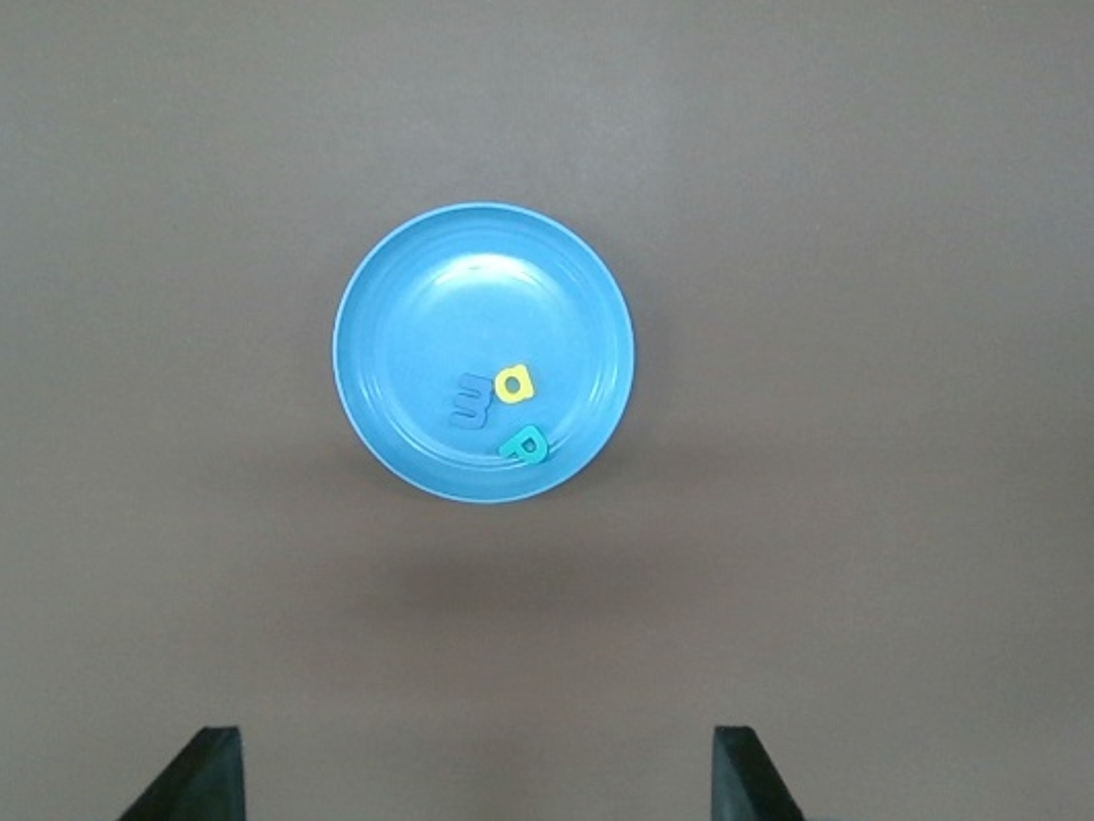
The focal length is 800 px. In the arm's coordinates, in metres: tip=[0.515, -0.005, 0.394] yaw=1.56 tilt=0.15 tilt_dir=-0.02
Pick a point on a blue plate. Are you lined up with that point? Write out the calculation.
Blue plate: pixel (476, 291)
Going straight down, the gripper lands at: (516, 397)
Gap right in the picture ≈ -0.026 m
Gap up in the picture ≈ 0.072 m
Picture right, in the arm's axes = (cos(yaw), sin(yaw)) = (cos(1.56), sin(1.56)) = (0.011, 1.000)
Picture up, in the arm's axes = (-sin(yaw), cos(yaw)) = (-1.000, 0.011)
Move = gap right · picture right + gap up · picture up = -0.026 · (0.011, 1.000) + 0.072 · (-1.000, 0.011) = (-0.072, -0.025) m
New position = tip + move = (0.515, -0.005) + (-0.072, -0.025) = (0.443, -0.030) m
Length of the move = √((-0.072)² + (-0.025)²) = 0.076 m
Lined up (within 0.02 m)? 0.076 ≥ 0.02, so no
